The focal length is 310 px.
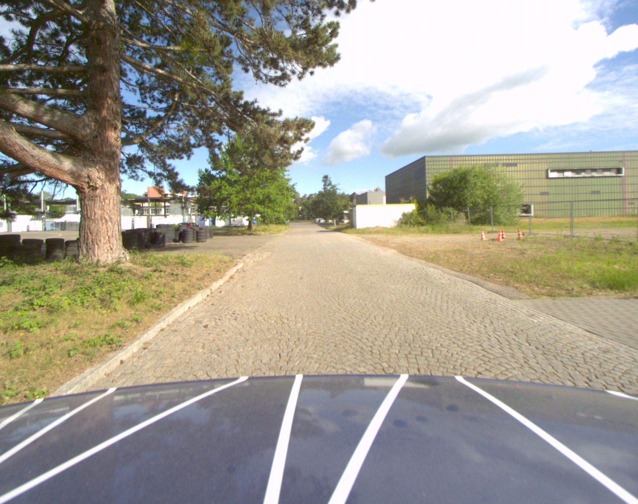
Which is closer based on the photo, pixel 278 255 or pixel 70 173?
pixel 70 173

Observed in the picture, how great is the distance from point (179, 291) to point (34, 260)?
28.1ft

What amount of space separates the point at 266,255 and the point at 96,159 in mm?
7968

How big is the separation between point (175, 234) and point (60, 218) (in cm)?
6031

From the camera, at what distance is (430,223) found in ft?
102

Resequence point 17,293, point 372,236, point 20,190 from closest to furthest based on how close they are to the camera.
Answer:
1. point 17,293
2. point 20,190
3. point 372,236

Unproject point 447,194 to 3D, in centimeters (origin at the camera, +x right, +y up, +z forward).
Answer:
(1331, 609, 3295)

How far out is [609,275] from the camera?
26.5ft

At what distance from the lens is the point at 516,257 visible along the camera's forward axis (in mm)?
11885

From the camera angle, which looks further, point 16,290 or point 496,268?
point 496,268

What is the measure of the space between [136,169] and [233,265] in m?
7.64

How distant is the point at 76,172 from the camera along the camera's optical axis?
680 cm

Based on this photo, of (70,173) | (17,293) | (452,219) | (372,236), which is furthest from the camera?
(452,219)

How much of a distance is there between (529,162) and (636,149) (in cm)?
1573

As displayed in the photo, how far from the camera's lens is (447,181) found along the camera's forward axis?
34.1 m

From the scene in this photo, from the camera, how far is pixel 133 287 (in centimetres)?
631

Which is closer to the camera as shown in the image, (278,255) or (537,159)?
(278,255)

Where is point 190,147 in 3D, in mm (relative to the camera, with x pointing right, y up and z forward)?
(-6320, 5071, 14391)

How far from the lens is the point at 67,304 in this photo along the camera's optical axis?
5.38 meters

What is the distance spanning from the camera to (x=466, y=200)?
31.8m

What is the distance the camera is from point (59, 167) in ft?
21.2

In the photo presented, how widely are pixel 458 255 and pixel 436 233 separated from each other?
42.8ft

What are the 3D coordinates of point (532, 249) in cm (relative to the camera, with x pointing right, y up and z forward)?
(814, 16, 1258)
